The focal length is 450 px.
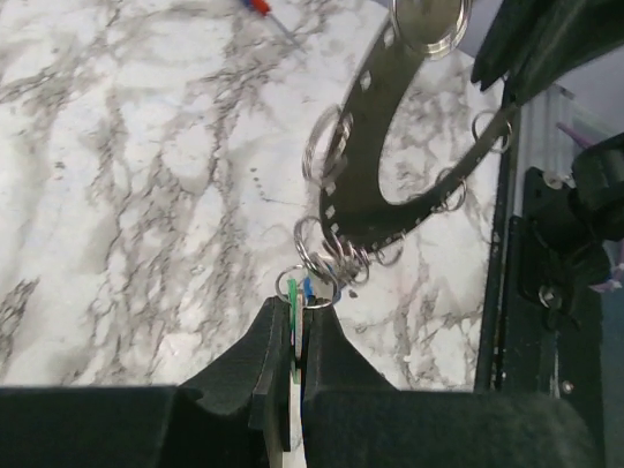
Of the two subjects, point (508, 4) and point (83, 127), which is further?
point (83, 127)

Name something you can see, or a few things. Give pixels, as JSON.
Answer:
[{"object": "green-headed key", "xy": [294, 295]}, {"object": "keyring", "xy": [308, 155]}]

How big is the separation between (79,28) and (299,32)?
0.25m

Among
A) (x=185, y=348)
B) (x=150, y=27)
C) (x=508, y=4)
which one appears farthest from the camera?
(x=150, y=27)

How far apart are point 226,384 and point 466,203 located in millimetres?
497

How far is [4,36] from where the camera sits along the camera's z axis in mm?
427

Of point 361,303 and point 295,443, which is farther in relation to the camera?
point 361,303

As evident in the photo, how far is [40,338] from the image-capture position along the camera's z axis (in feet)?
1.05

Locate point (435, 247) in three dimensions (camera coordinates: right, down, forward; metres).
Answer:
(0.132, 0.014, 0.481)

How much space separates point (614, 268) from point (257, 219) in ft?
1.51

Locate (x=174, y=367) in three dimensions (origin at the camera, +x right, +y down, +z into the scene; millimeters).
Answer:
(-104, 101, 339)

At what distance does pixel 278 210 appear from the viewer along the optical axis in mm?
437

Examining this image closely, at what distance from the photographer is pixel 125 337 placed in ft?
1.11

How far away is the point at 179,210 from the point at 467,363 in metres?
0.31

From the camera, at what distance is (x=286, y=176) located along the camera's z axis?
459 millimetres

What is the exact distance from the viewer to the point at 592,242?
0.49 metres

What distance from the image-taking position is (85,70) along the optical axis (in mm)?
439

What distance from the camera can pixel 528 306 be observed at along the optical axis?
0.49 m
